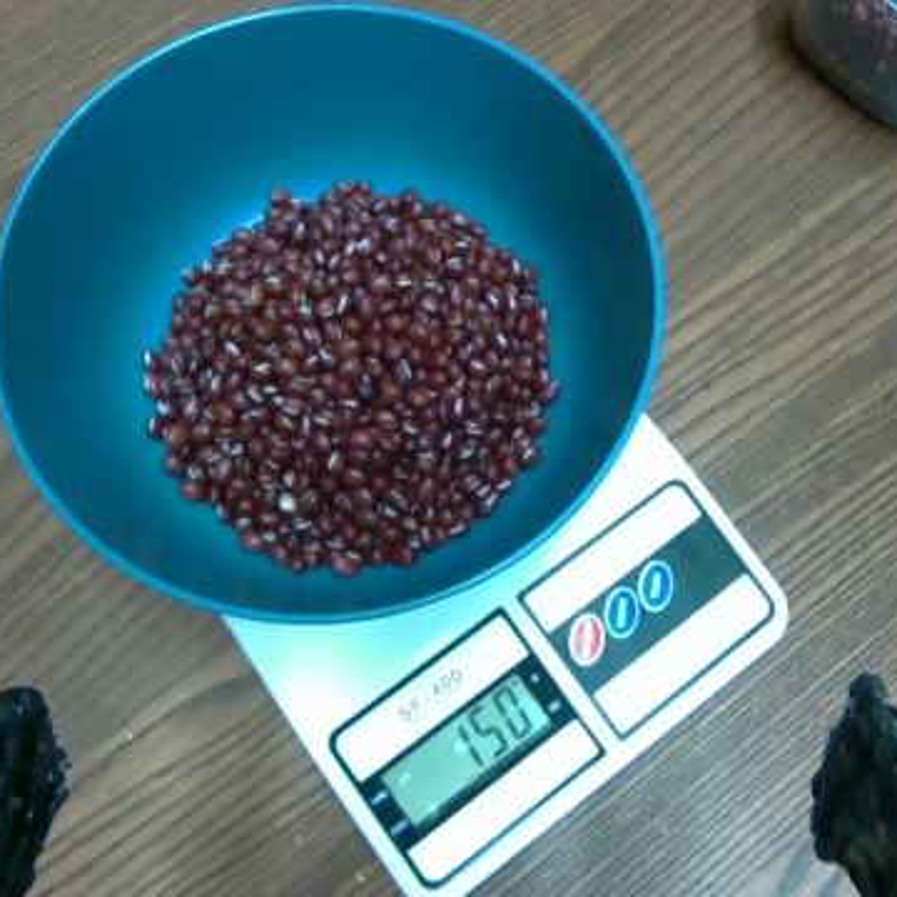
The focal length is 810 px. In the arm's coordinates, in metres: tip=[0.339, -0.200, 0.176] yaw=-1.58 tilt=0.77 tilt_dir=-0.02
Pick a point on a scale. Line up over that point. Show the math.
Scale: at (469, 706)
Where the gripper would land: (446, 723)
Error right in the picture ≈ 0.007 m
Error up in the picture ≈ 0.005 m
Picture right, in the arm's axes = (cos(yaw), sin(yaw)) = (cos(-1.58), sin(-1.58)) = (-0.009, -1.000)
Picture up, in the arm's axes = (-sin(yaw), cos(yaw)) = (1.000, -0.009)
Move = error right · picture right + error up · picture up = 0.007 · (-0.009, -1.000) + 0.005 · (1.000, -0.009) = (0.005, -0.007) m
Goal = tip + move = (0.339, -0.200) + (0.005, -0.007) = (0.344, -0.207) m
Length of the move = √(0.005² + (-0.007)²) = 0.009 m
Lined up already (within 0.02 m)? 0.009 < 0.02, so yes
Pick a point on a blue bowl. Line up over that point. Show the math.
Blue bowl: at (305, 98)
Where the gripper would land: (446, 723)
Error right in the picture ≈ -0.045 m
Error up in the picture ≈ 0.181 m
Picture right, in the arm's axes = (cos(yaw), sin(yaw)) = (cos(-1.58), sin(-1.58)) = (-0.009, -1.000)
Picture up, in the arm's axes = (-sin(yaw), cos(yaw)) = (1.000, -0.009)
Move = error right · picture right + error up · picture up = -0.045 · (-0.009, -1.000) + 0.181 · (1.000, -0.009) = (0.181, 0.043) m
Goal = tip + move = (0.339, -0.200) + (0.181, 0.043) = (0.520, -0.157) m
Length of the move = √(0.181² + 0.043²) = 0.186 m
Lined up already (within 0.02 m)? 0.186 ≥ 0.02, so no
